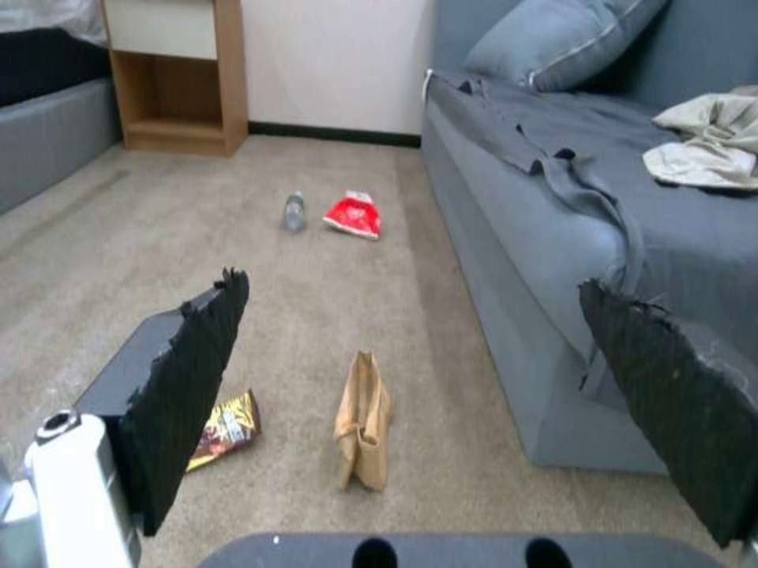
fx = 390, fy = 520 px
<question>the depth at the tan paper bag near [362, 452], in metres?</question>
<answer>I'd say 0.504 m.</answer>
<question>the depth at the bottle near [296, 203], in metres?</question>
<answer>I'd say 1.092 m.</answer>
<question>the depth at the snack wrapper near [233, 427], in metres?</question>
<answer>I'd say 0.573 m.</answer>
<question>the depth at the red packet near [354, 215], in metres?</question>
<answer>I'd say 1.120 m.</answer>
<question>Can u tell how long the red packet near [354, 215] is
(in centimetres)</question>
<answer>I'd put the red packet near [354, 215] at 14.9 cm.</answer>
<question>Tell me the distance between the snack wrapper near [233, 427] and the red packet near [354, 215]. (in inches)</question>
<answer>It comes to 25.4 in.</answer>
